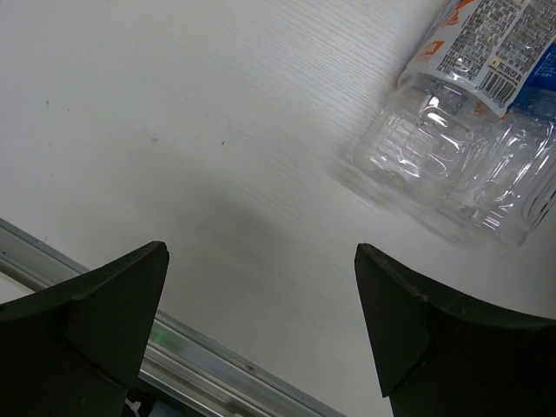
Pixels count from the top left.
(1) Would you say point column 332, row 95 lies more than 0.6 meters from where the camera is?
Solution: no
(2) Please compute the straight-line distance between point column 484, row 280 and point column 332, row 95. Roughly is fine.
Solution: 0.20 meters
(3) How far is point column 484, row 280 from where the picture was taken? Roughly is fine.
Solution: 0.28 meters
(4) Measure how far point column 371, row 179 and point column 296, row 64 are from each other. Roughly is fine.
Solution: 0.11 meters
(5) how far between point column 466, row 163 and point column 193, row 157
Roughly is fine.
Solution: 0.22 meters
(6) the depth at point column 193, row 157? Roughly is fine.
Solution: 0.28 meters
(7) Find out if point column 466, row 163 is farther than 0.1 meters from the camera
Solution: yes
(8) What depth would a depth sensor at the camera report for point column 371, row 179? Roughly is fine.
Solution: 0.27 meters
